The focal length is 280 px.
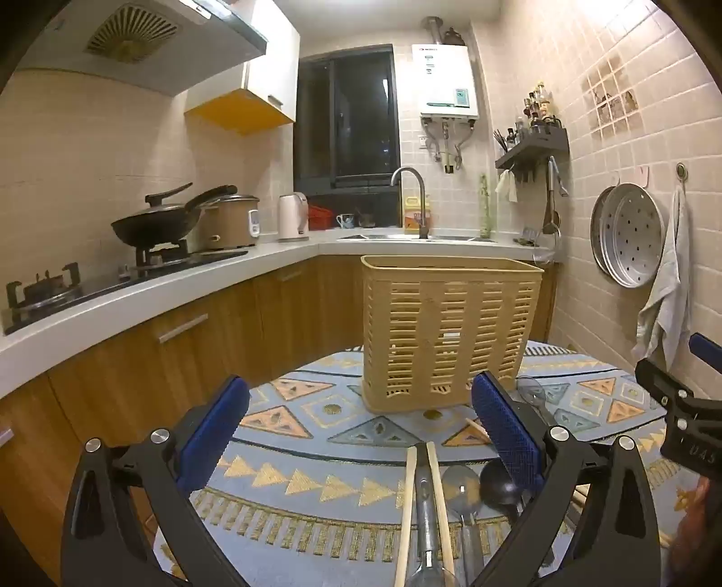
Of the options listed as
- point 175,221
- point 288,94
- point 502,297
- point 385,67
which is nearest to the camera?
point 502,297

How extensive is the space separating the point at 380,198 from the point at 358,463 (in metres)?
1.625

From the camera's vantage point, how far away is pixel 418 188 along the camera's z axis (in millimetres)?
1481

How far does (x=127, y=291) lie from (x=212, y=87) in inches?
42.02

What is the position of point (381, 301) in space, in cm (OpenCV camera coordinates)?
(1.6, 0.2, 23.1)

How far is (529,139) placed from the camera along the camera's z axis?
77.8 cm

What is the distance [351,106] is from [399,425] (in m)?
1.877

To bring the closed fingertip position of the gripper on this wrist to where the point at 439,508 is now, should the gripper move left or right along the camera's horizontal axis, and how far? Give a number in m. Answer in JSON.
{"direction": "right", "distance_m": 0.055}

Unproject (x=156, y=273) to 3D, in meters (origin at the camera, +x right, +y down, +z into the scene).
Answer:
(-0.437, -0.057, 0.474)

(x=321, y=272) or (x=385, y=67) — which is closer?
(x=321, y=272)

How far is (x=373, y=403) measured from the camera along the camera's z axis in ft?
0.869

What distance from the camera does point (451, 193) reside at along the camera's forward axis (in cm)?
149.2

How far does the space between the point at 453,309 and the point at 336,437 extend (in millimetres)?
156

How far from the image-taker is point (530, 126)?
79.4cm

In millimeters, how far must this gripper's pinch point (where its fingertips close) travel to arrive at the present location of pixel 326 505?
118

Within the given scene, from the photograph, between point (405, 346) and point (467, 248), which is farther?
point (467, 248)

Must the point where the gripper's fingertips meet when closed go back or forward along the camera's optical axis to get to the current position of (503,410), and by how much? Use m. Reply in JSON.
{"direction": "back", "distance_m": 0.052}

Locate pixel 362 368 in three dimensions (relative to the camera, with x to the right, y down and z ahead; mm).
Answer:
(1, 88, 351)

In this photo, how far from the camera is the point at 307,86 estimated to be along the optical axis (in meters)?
1.515

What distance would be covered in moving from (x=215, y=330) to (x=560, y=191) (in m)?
1.215

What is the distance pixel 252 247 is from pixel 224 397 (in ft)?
3.805

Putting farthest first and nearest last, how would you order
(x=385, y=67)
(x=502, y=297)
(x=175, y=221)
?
1. (x=385, y=67)
2. (x=175, y=221)
3. (x=502, y=297)

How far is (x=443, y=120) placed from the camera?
1.328 m

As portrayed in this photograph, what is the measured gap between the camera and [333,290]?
1.179 meters

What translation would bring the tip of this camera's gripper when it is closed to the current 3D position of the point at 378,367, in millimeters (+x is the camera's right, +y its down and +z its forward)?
(16, 28, 122)

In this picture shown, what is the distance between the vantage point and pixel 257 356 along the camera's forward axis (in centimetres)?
74.1

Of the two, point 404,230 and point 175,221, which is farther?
point 404,230
